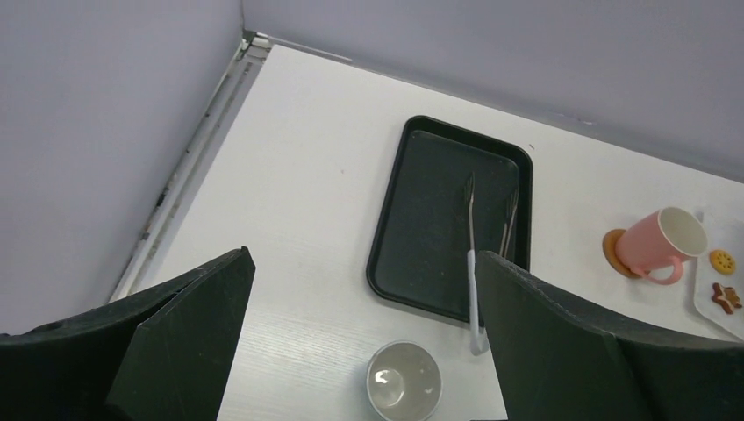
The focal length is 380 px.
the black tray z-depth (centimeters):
56.4
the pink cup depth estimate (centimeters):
54.3
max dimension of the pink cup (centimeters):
11.7
